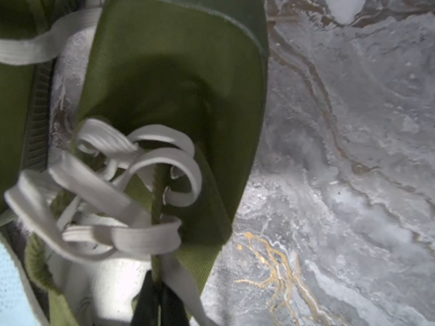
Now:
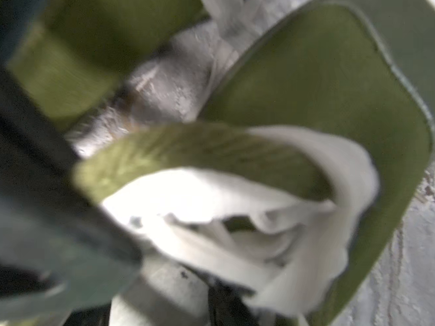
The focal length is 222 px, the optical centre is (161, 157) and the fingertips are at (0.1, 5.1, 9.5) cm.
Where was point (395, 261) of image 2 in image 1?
[322, 101]
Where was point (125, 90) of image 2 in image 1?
[55, 115]
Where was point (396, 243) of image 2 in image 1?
[316, 86]
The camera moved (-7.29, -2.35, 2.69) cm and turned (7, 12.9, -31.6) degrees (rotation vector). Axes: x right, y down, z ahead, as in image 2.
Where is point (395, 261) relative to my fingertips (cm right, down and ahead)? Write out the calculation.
Match in image 1: (322, 101)
Lens distortion: small
Without the rotation = (322, 101) rotated by (-7, -12.9, 31.6) degrees = (255, 201)
Parallax in x = 255 - 395 = -140 px
Pixels from centre = 255 - 161 = 94 px
Depth = (focal length · move right - pixels from centre · move ahead) / parallax = (222 · (-7.29) - 94 · 2.69) / (-140) = (-1618.38 - 252.86) / (-140) = -1871.24 / (-140) = 13.4 cm
Right of the camera ≈ 14.3 cm
Down from the camera ≈ 5.9 cm
Offset = (right, down, depth) - fingertips = (14.3, 5.9, 13.4) - (0.1, 5.1, 9.5) = (14.2, 0.8, 3.9) cm
Would the fingertips close on that exact spot? no
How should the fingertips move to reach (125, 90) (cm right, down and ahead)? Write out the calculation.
Match in image 1: (55, 115)
Lens distortion: small
Without the rotation = (55, 115) rotated by (-7, -12.9, 31.6) degrees = (29, 70)
Parallax in x = 29 - 125 = -96 px
Pixels from centre = 29 - 161 = -132 px
Depth = (focal length · move right - pixels from centre · move ahead) / parallax = (222 · (-7.29) - (-132) · 2.69) / (-96) = (-1618.38 - (-355.08)) / (-96) = -1263.3 / (-96) = 13.2 cm
Right of the camera ≈ -2.1 cm
Down from the camera ≈ -3.7 cm
Offset = (right, down, depth) - fingertips = (-2.1, -3.7, 13.2) - (0.1, 5.1, 9.5) = (-2.2, -8.8, 3.7) cm
Would the fingertips close on that exact spot? no
